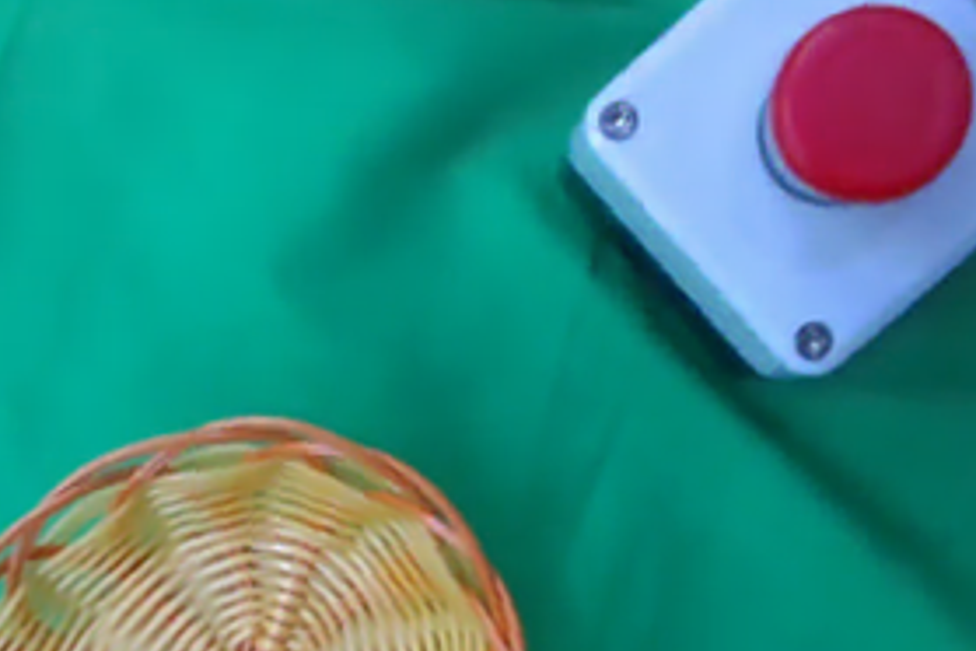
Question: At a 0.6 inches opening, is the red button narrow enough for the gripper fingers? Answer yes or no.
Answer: No

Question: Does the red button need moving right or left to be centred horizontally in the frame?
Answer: Left

